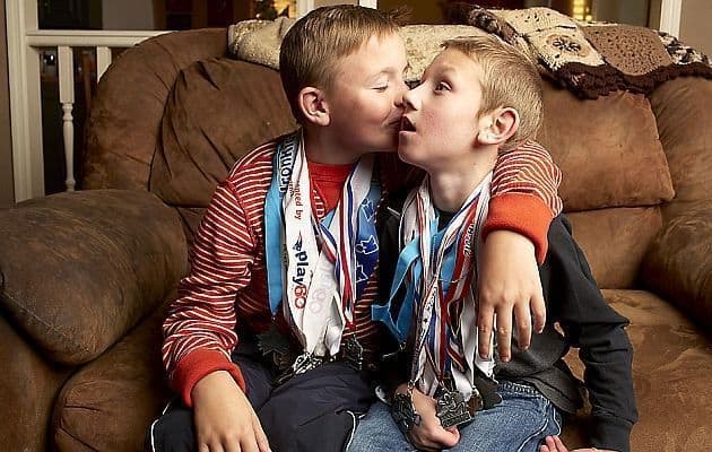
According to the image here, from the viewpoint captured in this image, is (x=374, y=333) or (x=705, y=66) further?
(x=705, y=66)

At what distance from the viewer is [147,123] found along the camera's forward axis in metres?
2.22

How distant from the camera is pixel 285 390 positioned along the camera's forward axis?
137 centimetres

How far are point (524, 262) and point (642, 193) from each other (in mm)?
1156

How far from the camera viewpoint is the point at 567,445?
1.34m

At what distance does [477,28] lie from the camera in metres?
2.32

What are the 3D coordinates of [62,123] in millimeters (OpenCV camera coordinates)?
(-1040, -363, 3193)

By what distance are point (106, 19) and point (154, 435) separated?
2626 mm

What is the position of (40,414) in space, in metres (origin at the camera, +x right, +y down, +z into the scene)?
(-0.50, 0.30, 1.43)

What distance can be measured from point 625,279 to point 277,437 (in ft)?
3.89

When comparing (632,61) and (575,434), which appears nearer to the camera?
(575,434)

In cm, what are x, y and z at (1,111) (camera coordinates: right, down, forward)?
(-119, -38, 302)

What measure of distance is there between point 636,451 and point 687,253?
0.71m

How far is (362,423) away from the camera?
4.35ft

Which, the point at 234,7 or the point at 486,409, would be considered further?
the point at 234,7

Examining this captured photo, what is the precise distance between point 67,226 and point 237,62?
0.80m

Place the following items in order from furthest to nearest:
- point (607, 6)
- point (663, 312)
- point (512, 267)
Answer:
point (607, 6) > point (663, 312) > point (512, 267)

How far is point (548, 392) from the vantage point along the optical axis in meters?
1.34

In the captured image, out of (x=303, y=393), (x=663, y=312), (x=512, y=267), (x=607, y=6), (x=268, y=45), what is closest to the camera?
(x=512, y=267)

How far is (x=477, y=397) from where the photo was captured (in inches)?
50.9

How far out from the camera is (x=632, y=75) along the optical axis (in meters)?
2.24

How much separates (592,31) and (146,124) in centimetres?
116

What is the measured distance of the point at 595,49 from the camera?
7.41ft
